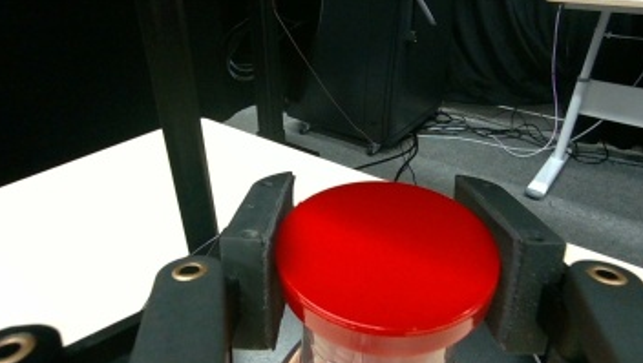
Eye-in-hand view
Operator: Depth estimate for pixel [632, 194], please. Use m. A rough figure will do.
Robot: 1.52 m.
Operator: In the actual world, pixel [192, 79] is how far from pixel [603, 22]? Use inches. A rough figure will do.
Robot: 65 in.
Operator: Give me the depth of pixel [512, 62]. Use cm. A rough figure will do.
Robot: 184 cm.
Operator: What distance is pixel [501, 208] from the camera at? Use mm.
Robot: 82 mm.
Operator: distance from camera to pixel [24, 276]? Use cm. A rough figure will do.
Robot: 32 cm.
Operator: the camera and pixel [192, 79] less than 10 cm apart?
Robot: Nope.
